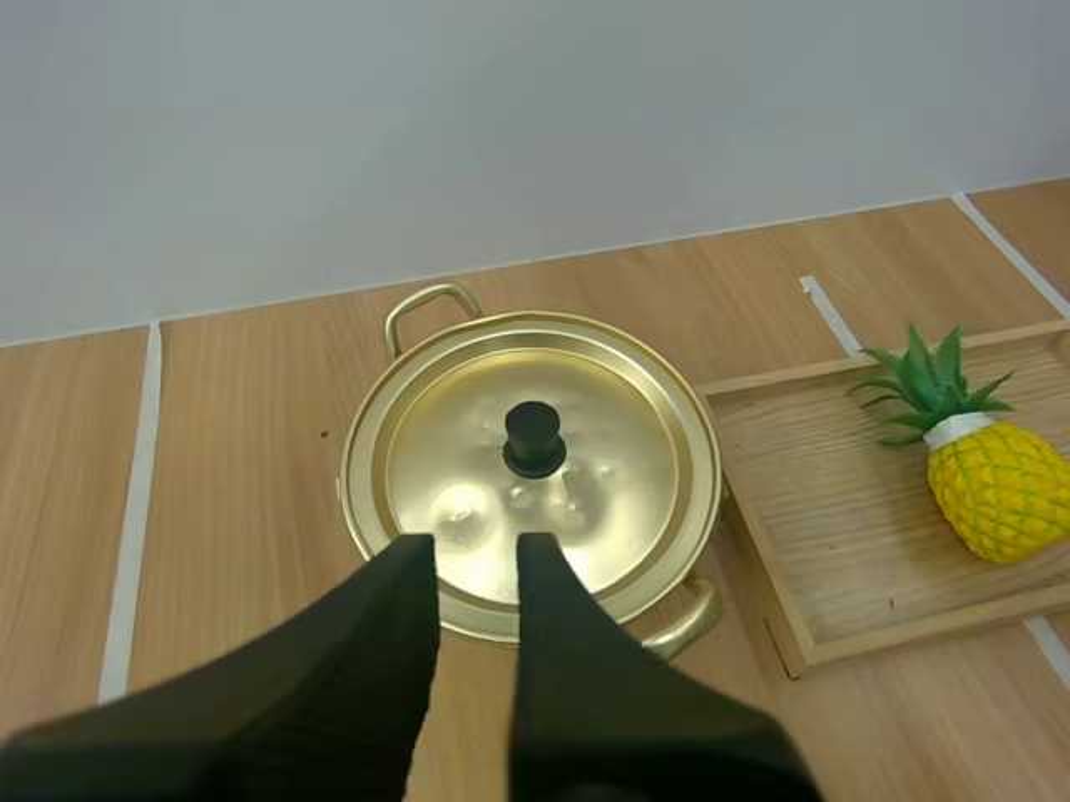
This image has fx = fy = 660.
width of the black knob located at (535, 438) ... 1 inch
